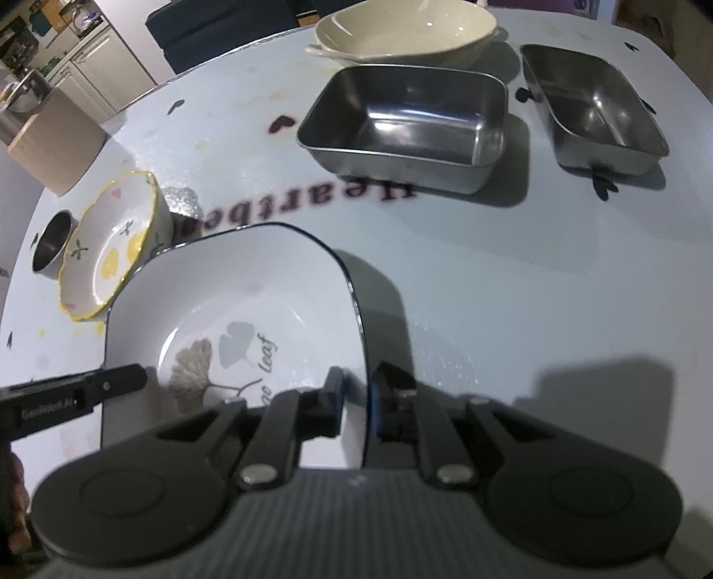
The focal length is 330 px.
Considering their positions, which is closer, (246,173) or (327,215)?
(327,215)

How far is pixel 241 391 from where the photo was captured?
190 millimetres

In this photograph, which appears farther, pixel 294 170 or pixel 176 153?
pixel 176 153

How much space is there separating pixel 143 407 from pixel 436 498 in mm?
209

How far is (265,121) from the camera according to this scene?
0.28 m

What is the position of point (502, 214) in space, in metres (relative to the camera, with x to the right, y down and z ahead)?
(0.097, -0.059, 0.202)

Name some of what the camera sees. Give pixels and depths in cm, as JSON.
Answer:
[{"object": "cream handled dish", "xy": [404, 29], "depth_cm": 28.8}]

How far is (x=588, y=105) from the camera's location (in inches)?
8.49

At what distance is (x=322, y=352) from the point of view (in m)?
0.17

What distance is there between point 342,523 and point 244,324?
167mm

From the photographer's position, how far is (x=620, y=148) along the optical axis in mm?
154

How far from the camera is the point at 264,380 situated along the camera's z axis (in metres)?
0.19

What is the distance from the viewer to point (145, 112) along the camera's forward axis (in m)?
0.38

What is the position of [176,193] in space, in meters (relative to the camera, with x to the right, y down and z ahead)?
(-0.180, -0.109, 0.280)

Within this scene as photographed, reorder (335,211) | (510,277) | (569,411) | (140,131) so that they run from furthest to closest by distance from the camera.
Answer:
(140,131)
(335,211)
(510,277)
(569,411)

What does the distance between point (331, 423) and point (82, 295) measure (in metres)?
0.30

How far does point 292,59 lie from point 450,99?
0.24 m

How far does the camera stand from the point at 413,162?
0.591 ft
